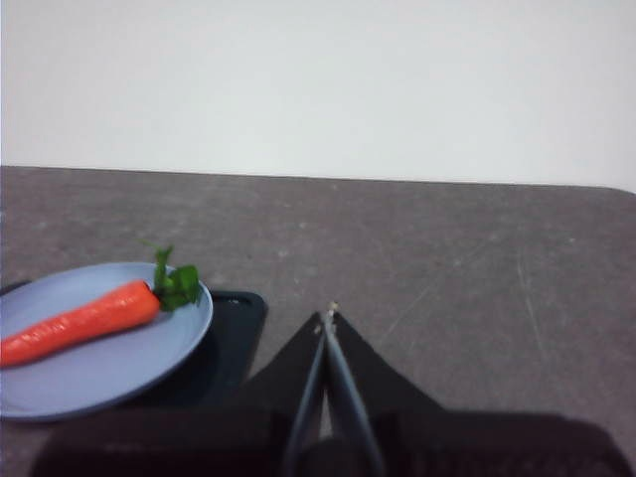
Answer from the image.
[request] Quick one: the carrot at column 83, row 322 nearer the lens than point column 469, row 217? Format: JSON
[reply] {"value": true}
[request] Which of the blue plate at column 109, row 367 and point column 607, row 113 is the camera farther from? Format: JSON
[reply] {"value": "point column 607, row 113"}
[request] Measure the straight-line distance from point column 363, row 99 to the blue plate at column 109, row 367. In millimeters, please. Format: JSON
[reply] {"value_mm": 541}
[request] At what distance from the camera does point column 240, row 451 appear in millimeters? Format: JSON
[reply] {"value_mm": 53}
[request] Guess how far the black tray at column 235, row 333 is from the lens. In millimeters, please. Format: JSON
[reply] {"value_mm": 401}
[request] depth from camera for point column 363, row 99
In millimeters, please. Format: JSON
[reply] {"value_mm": 723}
[request] Is point column 478, row 44 less than 280 millimetres from the camera? Format: JSON
[reply] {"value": false}
[request] What's the distance from my viewpoint to point column 201, row 296 in millimeters? Format: JSON
[reply] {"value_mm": 418}
